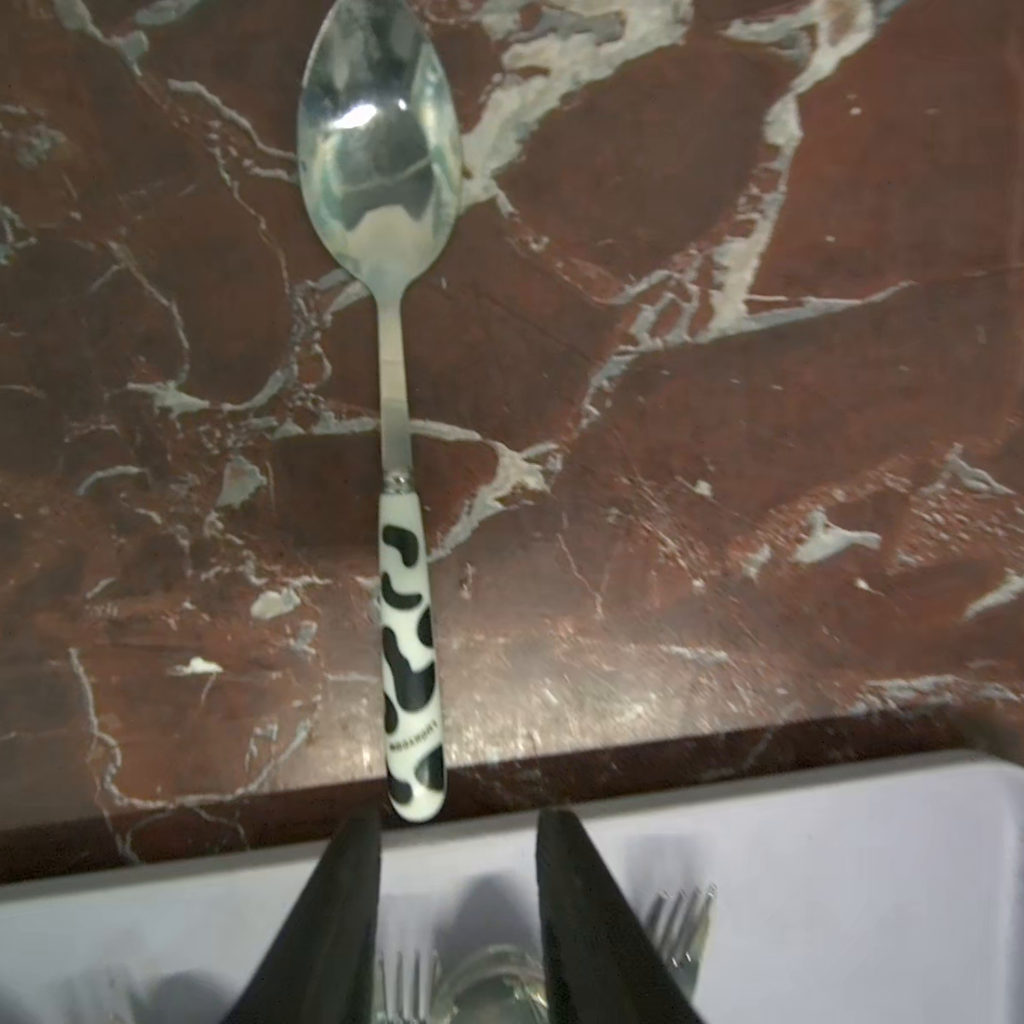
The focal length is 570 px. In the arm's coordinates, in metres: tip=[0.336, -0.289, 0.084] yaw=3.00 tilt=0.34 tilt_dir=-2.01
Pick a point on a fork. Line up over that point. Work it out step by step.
Fork: pixel (677, 919)
Going straight down, the gripper lands at: (435, 685)
Gap right in the picture ≈ 0.074 m
Gap up in the picture ≈ -0.078 m
Picture right, in the arm's axes = (cos(yaw), sin(yaw)) = (cos(3.00), sin(3.00)) = (-0.990, 0.141)
Picture up, in the arm's axes = (-sin(yaw), cos(yaw)) = (-0.141, -0.990)
Move = gap right × picture right + gap up × picture up = 0.074 × (-0.990, 0.141) + (-0.078) × (-0.141, -0.990) = (-0.062, 0.088) m
Target = tip + move = (0.336, -0.289) + (-0.062, 0.088) = (0.274, -0.201) m
Distance to move = √((-0.062)² + 0.088²) = 0.108 m
Lined up before moving (within 0.02 m)? 0.108 ≥ 0.02, so no
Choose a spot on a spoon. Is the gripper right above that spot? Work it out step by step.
Spoon: pixel (381, 161)
Going straight down, the gripper lands at: (435, 685)
Gap right in the picture ≈ -0.011 m
Gap up in the picture ≈ 0.117 m
Picture right, in the arm's axes = (cos(yaw), sin(yaw)) = (cos(3.00), sin(3.00)) = (-0.990, 0.141)
Picture up, in the arm's axes = (-sin(yaw), cos(yaw)) = (-0.141, -0.990)
Move = gap right × picture right + gap up × picture up = -0.011 × (-0.990, 0.141) + 0.117 × (-0.141, -0.990) = (-0.006, -0.117) m
Target = tip + move = (0.336, -0.289) + (-0.006, -0.117) = (0.330, -0.406) m
Distance to move = √((-0.006)² + (-0.117)²) = 0.117 m
Lined up (within 0.02 m)? 0.117 ≥ 0.02, so no
